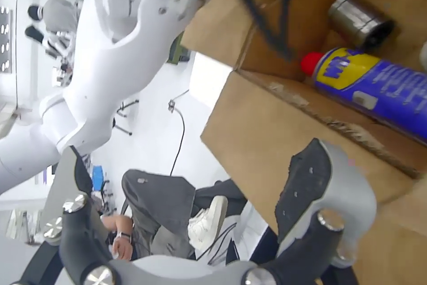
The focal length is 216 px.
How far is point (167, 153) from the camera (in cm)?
219.4
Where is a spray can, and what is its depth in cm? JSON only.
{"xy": [389, 100], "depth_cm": 21.5}
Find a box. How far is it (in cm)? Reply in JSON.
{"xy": [251, 124], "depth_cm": 26.8}
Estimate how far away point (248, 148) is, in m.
0.27
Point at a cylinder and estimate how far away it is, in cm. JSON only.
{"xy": [361, 19], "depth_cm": 25.6}
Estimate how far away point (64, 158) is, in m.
0.10
